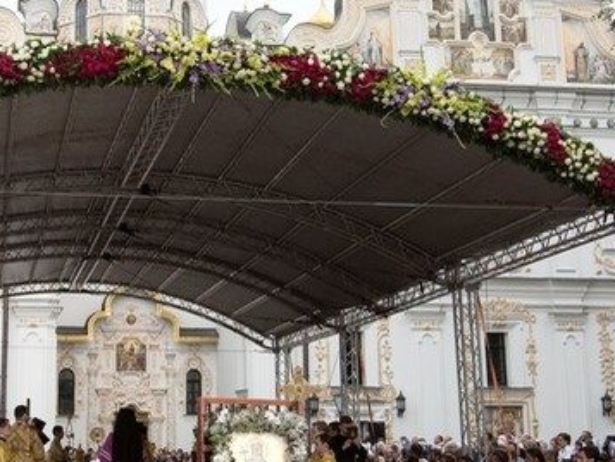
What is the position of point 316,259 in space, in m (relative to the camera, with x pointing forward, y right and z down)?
(17.87, 0.12, 0.46)

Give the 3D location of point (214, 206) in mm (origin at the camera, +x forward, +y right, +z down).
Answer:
(16292, -1392, -373)

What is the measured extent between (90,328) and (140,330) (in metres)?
1.67

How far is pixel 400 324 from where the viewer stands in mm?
32624

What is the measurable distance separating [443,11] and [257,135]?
2224 cm

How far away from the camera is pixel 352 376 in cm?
2121

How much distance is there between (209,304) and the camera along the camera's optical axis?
22562 millimetres

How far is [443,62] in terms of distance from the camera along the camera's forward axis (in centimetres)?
3333

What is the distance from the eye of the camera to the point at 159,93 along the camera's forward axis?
37.2ft

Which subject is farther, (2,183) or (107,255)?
(107,255)

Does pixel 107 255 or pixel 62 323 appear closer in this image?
pixel 107 255

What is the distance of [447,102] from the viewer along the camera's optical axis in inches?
441

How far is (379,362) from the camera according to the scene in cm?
3214

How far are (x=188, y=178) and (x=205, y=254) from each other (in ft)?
14.0

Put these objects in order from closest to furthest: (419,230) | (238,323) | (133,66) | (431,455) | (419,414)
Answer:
(133,66) < (419,230) < (431,455) < (238,323) < (419,414)

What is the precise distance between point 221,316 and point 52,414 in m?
8.68

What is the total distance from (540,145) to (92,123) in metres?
4.93

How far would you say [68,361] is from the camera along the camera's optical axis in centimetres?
3409

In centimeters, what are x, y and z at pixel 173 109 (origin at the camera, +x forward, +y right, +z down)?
(1178, -145, -131)

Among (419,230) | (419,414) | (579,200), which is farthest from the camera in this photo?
(419,414)

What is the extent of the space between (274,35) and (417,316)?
10488 millimetres

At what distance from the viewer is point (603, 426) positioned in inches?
1289

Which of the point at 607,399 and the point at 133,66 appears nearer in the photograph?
the point at 133,66
